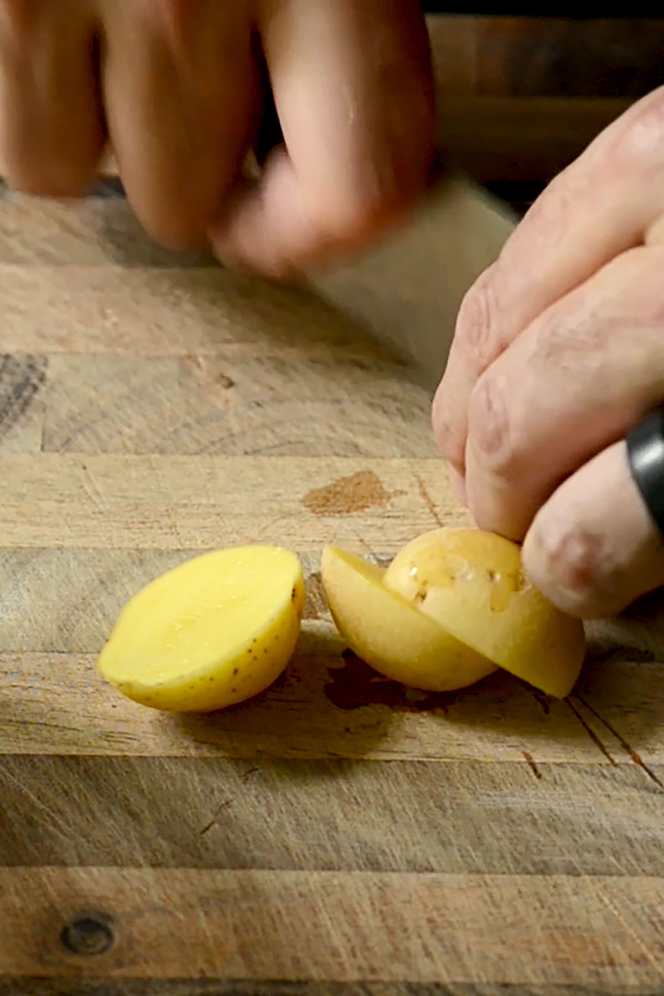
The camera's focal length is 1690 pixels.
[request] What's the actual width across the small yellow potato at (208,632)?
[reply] Roughly 3.0 centimetres.
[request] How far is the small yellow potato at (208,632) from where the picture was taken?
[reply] Roughly 34.6 centimetres.
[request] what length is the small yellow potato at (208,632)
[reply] Roughly 4.5 centimetres.
